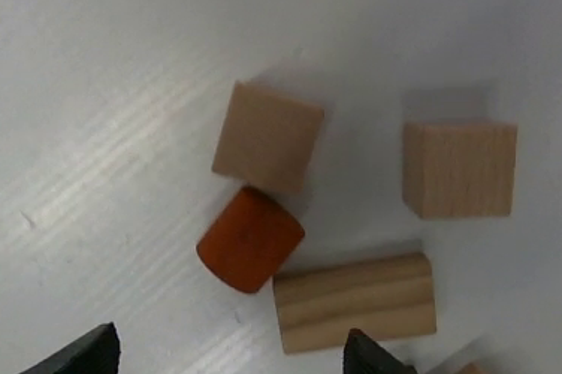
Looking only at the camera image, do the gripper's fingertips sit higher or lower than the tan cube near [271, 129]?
In the camera image, the gripper's fingertips appear lower than the tan cube near [271, 129].

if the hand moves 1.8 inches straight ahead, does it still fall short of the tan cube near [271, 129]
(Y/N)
Y.

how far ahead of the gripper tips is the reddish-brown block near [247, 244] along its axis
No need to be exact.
That'd be 2 inches.

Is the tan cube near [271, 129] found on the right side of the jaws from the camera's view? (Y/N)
Y.

